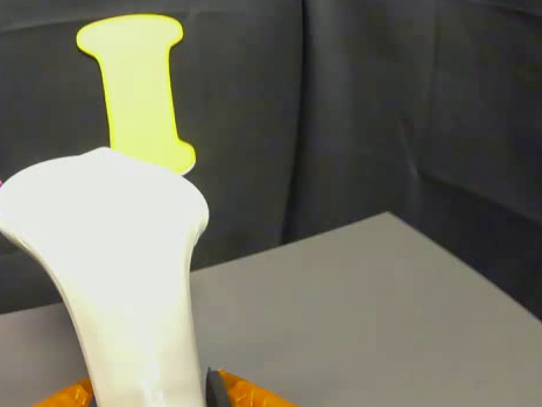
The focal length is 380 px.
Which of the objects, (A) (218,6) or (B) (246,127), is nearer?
(A) (218,6)

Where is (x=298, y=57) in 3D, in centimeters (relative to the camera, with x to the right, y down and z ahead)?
(7.9, -35.7, 77.6)

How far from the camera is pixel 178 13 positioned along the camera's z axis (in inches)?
22.60

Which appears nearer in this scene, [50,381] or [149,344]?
[149,344]

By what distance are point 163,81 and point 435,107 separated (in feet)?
1.689

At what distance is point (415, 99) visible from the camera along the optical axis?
27.57 inches

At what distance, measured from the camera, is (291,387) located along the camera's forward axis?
8.98 inches

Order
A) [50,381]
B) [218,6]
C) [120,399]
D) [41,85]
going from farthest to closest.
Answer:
1. [218,6]
2. [41,85]
3. [50,381]
4. [120,399]

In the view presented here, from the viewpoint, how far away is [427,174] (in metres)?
0.752

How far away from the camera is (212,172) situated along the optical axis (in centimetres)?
75.9

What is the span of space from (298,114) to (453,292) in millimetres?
615

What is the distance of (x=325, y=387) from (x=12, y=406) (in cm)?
21.7

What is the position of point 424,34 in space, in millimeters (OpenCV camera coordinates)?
(321, -360, 624)

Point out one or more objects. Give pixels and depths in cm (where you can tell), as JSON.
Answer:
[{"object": "white garment steamer", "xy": [118, 274]}, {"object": "grey table", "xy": [398, 308], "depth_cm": 30.5}]

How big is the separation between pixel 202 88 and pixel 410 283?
526mm

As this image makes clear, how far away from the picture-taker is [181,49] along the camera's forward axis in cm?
60.7

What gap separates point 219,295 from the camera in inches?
12.36

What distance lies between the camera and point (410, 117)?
0.724 meters
